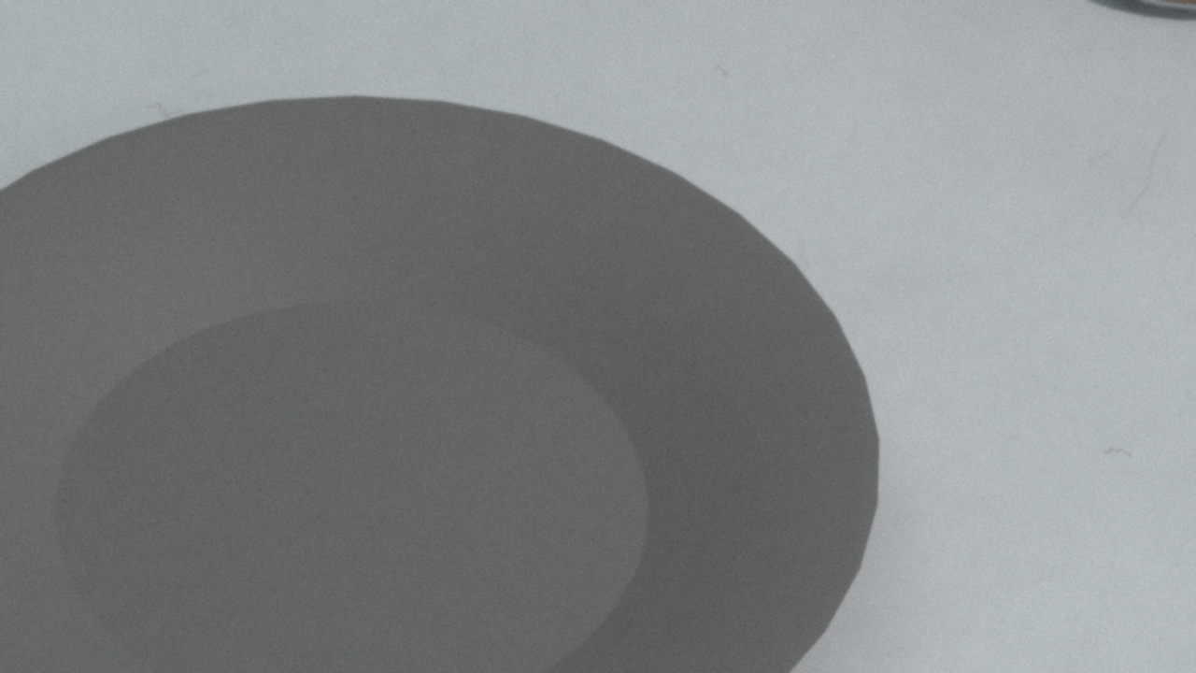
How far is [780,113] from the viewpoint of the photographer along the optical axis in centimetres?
96.2

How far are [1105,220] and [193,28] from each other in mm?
183

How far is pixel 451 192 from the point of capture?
0.922 m

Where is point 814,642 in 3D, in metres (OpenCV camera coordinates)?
(0.036, 0.051, 0.832)

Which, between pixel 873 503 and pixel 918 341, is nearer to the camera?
pixel 873 503

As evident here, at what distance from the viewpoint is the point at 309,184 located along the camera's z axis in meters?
0.922

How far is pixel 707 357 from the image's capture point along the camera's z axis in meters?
0.894

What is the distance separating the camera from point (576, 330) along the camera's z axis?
0.905m

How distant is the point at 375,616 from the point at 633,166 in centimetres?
11.2

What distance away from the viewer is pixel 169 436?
886 millimetres

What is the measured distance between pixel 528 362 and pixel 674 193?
0.043 meters

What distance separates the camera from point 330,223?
919mm

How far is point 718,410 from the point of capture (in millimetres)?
886

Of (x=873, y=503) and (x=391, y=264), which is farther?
(x=391, y=264)

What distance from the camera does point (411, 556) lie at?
0.866 meters

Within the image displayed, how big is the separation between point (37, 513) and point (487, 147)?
11.6cm

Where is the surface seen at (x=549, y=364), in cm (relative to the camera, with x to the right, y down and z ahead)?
(-0.9, 0.5, 90.3)

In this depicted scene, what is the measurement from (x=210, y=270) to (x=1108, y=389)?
0.166 meters

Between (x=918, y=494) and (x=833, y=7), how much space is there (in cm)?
13.7

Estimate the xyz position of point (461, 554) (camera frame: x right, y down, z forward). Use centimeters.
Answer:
(-2.4, 3.8, 86.7)
